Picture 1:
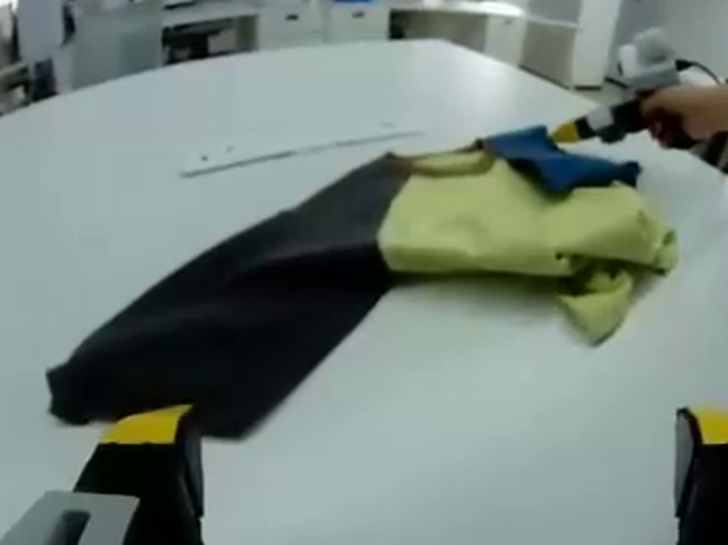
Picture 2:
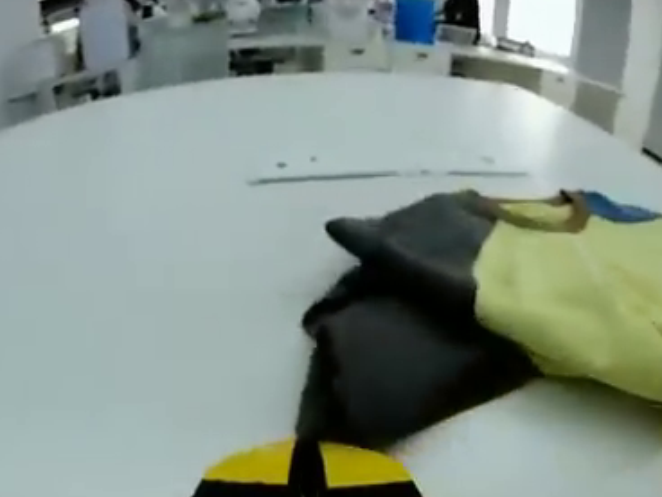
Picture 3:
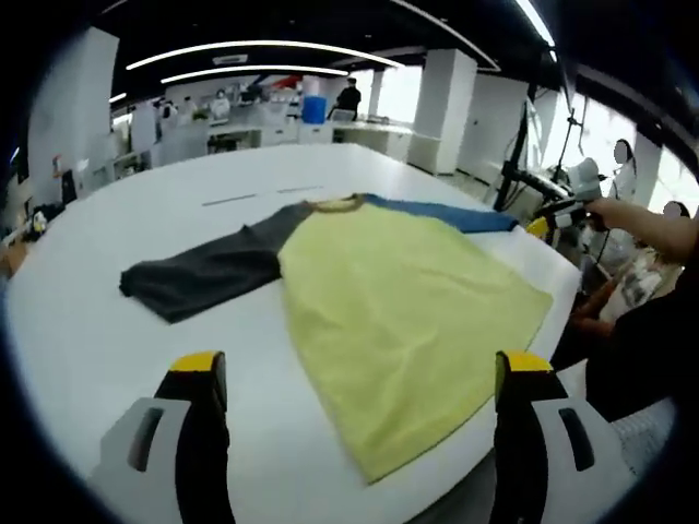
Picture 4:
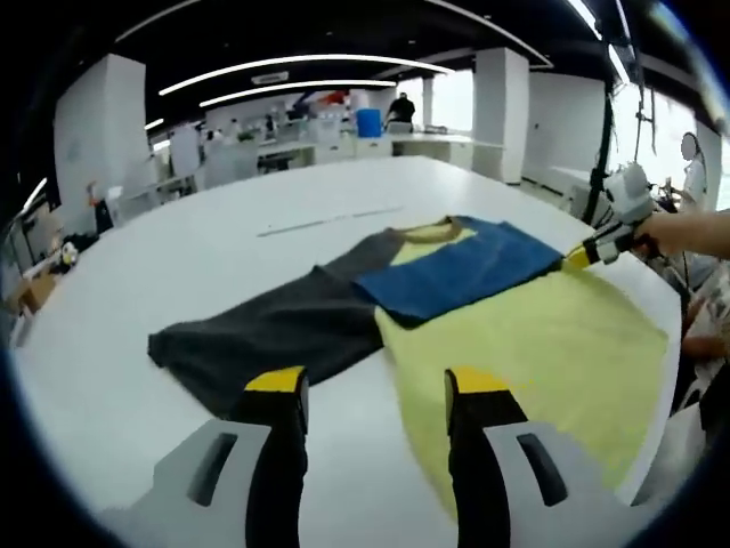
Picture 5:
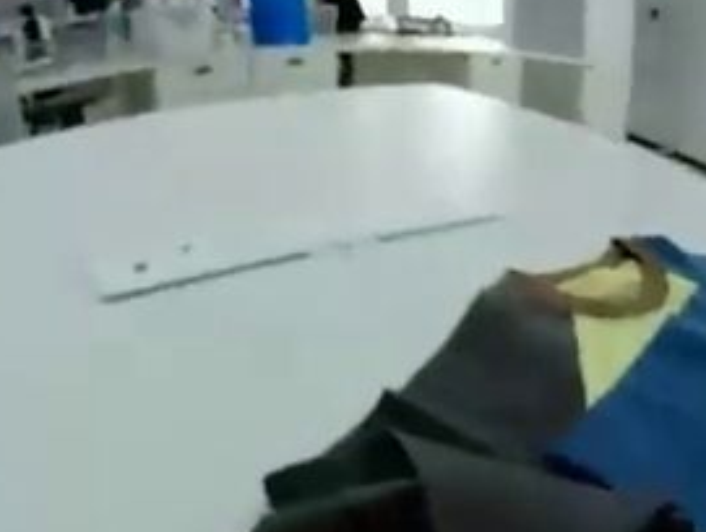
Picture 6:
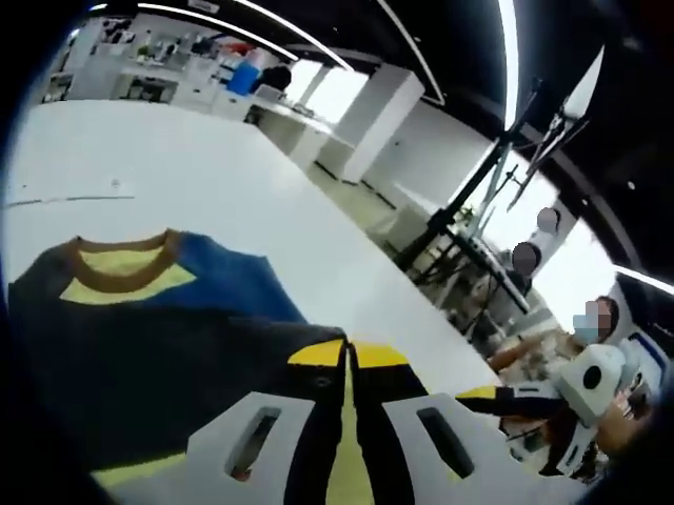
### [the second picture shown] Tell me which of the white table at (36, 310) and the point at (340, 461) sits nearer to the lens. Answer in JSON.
{"value": "point at (340, 461)"}

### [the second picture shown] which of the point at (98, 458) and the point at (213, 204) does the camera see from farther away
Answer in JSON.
{"value": "point at (213, 204)"}

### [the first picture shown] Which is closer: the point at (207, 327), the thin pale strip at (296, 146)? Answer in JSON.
{"value": "point at (207, 327)"}

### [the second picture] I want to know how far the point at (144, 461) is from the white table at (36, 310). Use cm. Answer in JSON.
{"value_cm": 13.8}

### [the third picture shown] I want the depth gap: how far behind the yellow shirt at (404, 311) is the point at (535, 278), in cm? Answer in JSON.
{"value_cm": 8.5}

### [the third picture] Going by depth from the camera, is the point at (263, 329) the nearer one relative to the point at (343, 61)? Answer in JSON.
{"value": true}

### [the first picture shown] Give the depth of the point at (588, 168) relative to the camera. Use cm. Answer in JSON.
{"value_cm": 35.4}

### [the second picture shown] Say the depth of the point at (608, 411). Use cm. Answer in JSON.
{"value_cm": 14.0}

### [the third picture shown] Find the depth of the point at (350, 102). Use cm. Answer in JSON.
{"value_cm": 357.2}

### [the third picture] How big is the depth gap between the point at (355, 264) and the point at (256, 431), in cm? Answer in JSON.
{"value_cm": 18.0}

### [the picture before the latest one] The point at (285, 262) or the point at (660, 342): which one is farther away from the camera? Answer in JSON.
{"value": "point at (285, 262)"}

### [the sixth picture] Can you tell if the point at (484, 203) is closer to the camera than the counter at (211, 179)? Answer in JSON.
{"value": false}

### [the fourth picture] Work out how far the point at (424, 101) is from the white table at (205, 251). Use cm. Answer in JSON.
{"value_cm": 665.6}

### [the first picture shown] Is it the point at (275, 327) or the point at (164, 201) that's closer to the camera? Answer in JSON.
{"value": "point at (275, 327)"}

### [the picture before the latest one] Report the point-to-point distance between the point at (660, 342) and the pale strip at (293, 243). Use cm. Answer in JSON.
{"value_cm": 22.7}

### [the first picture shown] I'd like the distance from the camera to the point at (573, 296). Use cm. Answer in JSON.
{"value_cm": 26.2}

